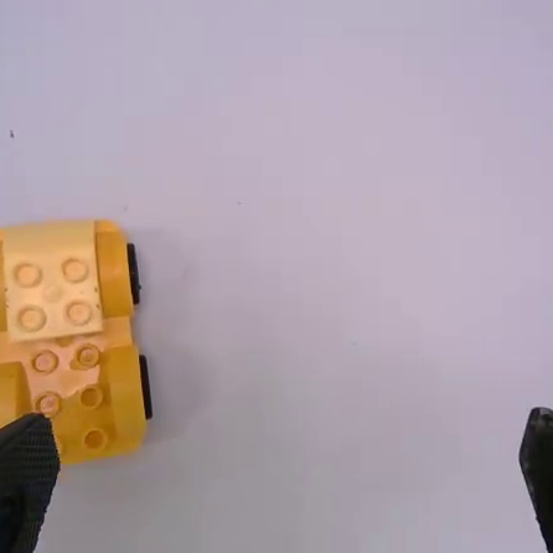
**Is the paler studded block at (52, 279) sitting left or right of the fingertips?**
The answer is left.

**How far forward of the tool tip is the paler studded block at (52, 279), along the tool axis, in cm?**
Roughly 9 cm ahead of the tips.

